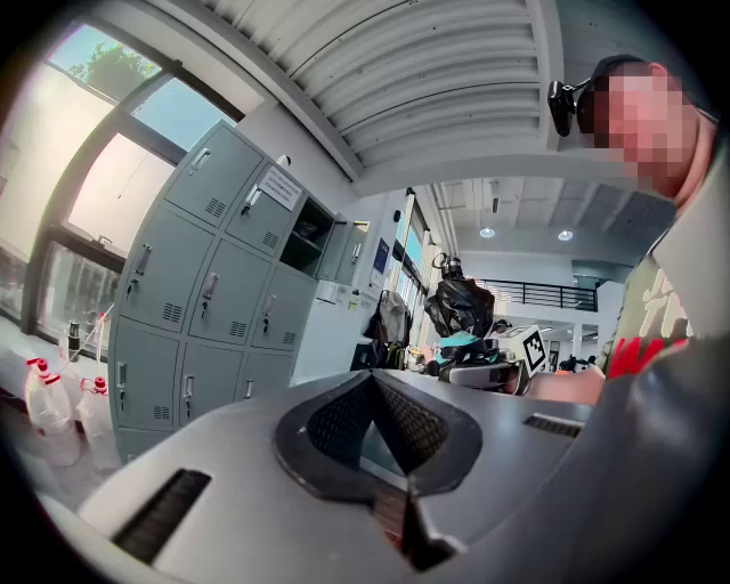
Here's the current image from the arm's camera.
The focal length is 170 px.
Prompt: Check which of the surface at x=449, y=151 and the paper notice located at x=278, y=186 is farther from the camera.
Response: surface at x=449, y=151

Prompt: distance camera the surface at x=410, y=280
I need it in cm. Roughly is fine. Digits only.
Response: 433

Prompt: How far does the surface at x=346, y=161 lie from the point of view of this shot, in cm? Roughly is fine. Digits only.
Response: 157

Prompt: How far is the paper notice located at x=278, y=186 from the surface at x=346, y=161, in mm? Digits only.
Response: 1183

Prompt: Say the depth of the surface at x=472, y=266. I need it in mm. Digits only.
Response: 5812

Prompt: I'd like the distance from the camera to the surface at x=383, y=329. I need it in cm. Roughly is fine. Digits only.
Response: 241

